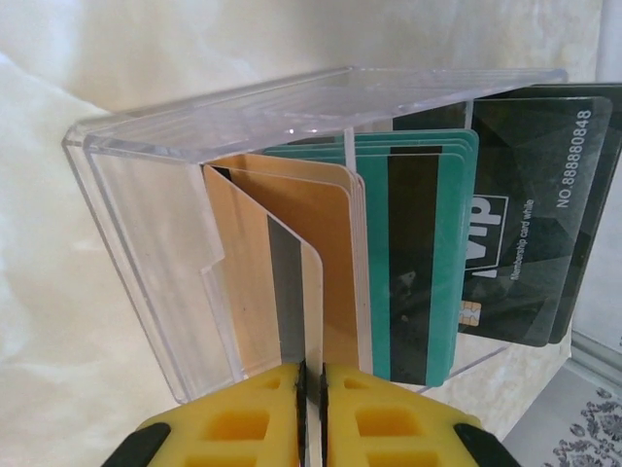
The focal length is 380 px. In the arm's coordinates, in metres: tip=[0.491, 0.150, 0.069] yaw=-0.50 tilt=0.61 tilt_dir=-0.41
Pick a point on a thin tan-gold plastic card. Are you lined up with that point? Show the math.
Thin tan-gold plastic card: at (243, 293)
Spot straight below the gripper: (272, 339)
Error right in the image ≈ -0.004 m
Error up in the image ≈ 0.011 m
Image right, in the arm's axes = (cos(yaw), sin(yaw)) = (cos(-0.50), sin(-0.50)) = (0.878, -0.479)
Image up, in the arm's axes = (-sin(yaw), cos(yaw)) = (0.479, 0.878)
Move = error right · image right + error up · image up = -0.004 · (0.878, -0.479) + 0.011 · (0.479, 0.878) = (0.002, 0.012) m
Target = tip + move = (0.491, 0.150) + (0.002, 0.012) = (0.493, 0.162) m
Length of the move = √(0.002² + 0.012²) = 0.012 m
Lined up (within 0.02 m)? 0.012 < 0.02, so yes
